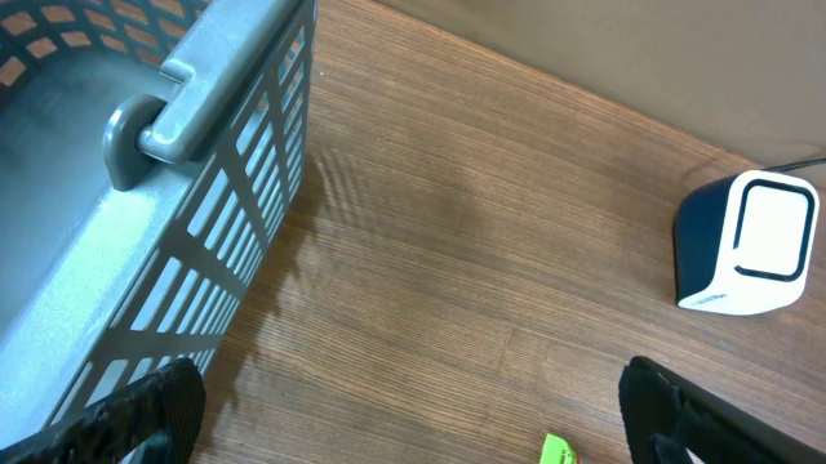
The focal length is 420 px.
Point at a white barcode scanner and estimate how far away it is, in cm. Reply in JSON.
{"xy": [746, 217], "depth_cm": 35.7}
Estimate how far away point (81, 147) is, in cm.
34.1
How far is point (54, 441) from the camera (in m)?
0.060
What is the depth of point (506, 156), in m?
0.429
